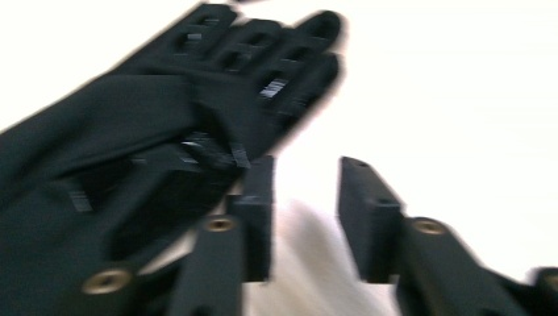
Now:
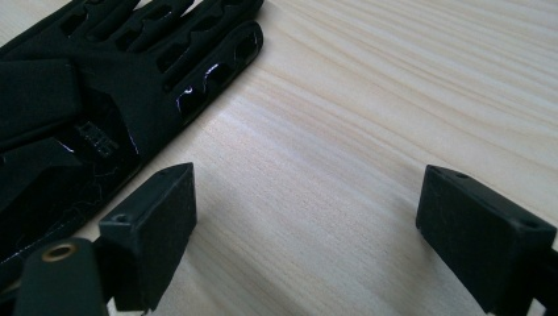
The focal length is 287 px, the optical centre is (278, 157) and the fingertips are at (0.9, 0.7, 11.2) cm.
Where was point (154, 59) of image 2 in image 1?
[252, 82]
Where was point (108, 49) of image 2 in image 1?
[213, 69]
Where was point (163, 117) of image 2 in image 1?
[260, 135]
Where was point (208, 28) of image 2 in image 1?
[297, 58]
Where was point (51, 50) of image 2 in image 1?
[166, 66]
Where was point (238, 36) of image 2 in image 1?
[322, 68]
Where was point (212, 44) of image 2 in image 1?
[302, 74]
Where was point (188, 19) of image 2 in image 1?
[279, 46]
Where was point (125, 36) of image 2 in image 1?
[229, 58]
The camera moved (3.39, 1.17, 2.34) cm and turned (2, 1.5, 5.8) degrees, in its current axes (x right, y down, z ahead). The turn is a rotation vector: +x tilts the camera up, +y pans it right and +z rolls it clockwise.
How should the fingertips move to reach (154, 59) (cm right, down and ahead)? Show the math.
Same point in image 1: (252, 82)
Lens distortion: small
With the camera's turn undone = (252, 82) rotated by (-2, -1.5, -5.8) degrees = (238, 96)
Parallax in x = 238 − 154 = 84 px
Pixels from centre = 238 − 278 = -40 px
Depth = (focal length × move right − pixels from centre × move ahead) ÷ parallax = (287 × 3.39 − (-40) × 2.34) ÷ 84 = (972.93 − (-93.6)) ÷ 84 = 1066.53 ÷ 84 = 12.7 cm
Right of the camera = (x − centre x) × depth ÷ focal length = (154 − 278) × 12.7 ÷ 287 = -5.5 cm
Down from the camera = (y − centre y) × depth ÷ focal length = (59 − 157) × 12.7 ÷ 287 = -4.3 cm
From the fingertips = (right, down, depth) − fingertips = (-5.5, -4.3, 12.7) − (0.9, 0.7, 11.2) = (-6.4, -5.0, 1.5) cm
Between the fingers? no
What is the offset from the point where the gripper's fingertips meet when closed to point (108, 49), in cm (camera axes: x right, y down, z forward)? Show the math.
Same point in image 1: (213, 69)
Lens distortion: small
With the camera's turn undone = (213, 69) rotated by (-2, -1.5, -5.8) degrees = (198, 87)
Parallax in x = 198 − 108 = 90 px
Pixels from centre = 198 − 278 = -80 px
Depth = (focal length × move right − pixels from centre × move ahead) ÷ parallax = (287 × 3.39 − (-80) × 2.34) ÷ 90 = (972.93 − (-187.2)) ÷ 90 = 1160.13 ÷ 90 = 12.9 cm
Right of the camera = (x − centre x) × depth ÷ focal length = (108 − 278) × 12.9 ÷ 287 = -7.6 cm
Down from the camera = (y − centre y) × depth ÷ focal length = (49 − 157) × 12.9 ÷ 287 = -4.9 cm
From the fingertips = (right, down, depth) − fingertips = (-7.6, -4.9, 12.9) − (0.9, 0.7, 11.2) = (-8.5, -5.6, 1.7) cm
Between the fingers? no
